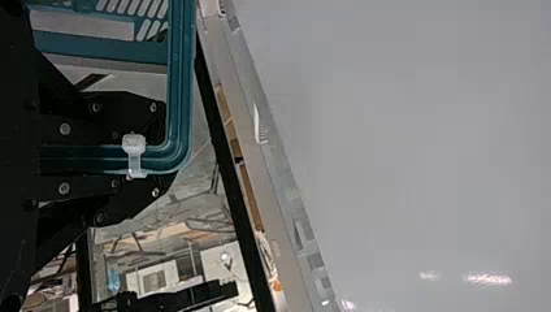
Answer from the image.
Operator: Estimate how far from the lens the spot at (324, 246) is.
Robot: 0.167m
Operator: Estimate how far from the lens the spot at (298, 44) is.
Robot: 0.210m
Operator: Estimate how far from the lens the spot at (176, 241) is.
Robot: 0.855m
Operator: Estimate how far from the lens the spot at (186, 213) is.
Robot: 0.873m
